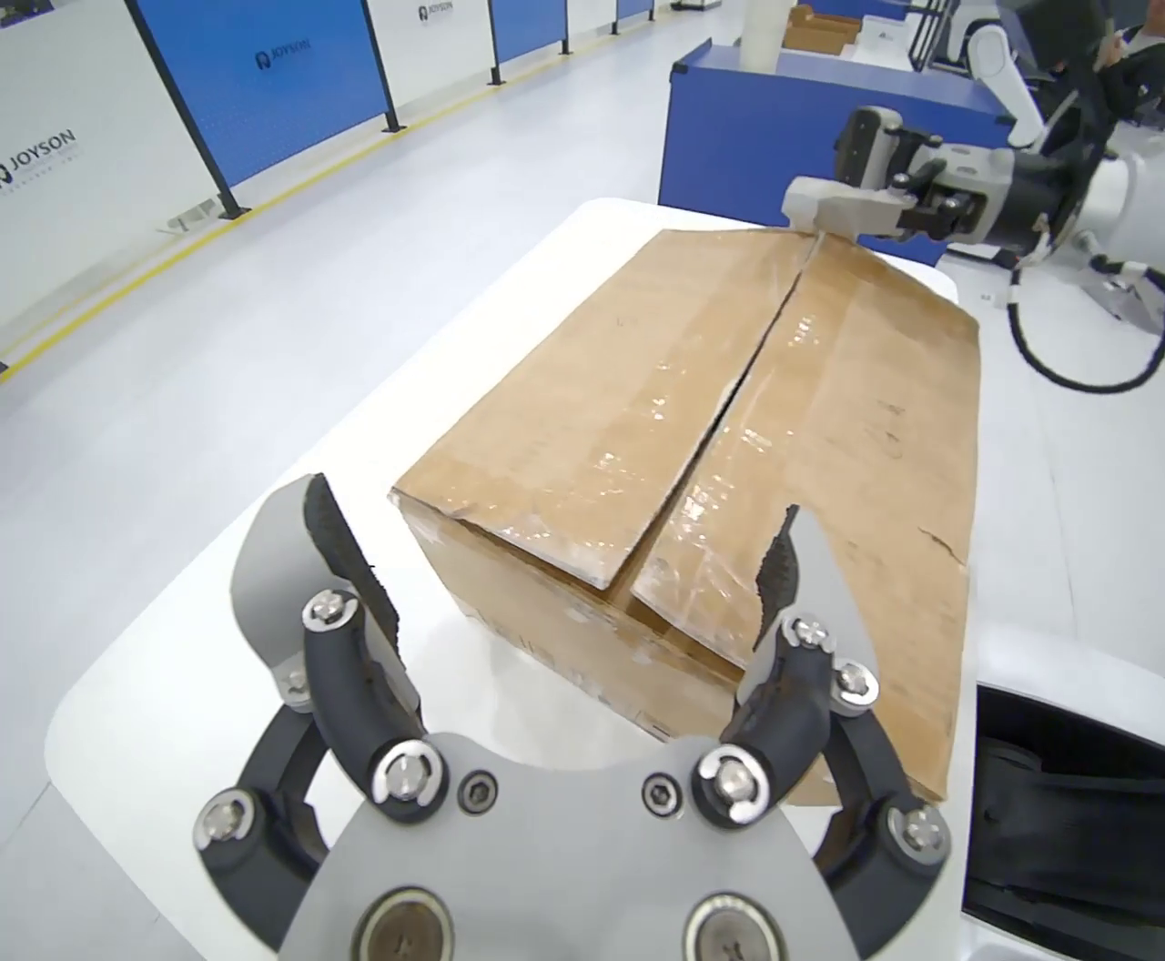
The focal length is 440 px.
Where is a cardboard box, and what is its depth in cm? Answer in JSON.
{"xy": [604, 505], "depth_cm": 17.8}
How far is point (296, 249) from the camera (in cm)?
207.8
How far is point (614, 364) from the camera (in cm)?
24.1
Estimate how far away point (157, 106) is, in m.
1.836
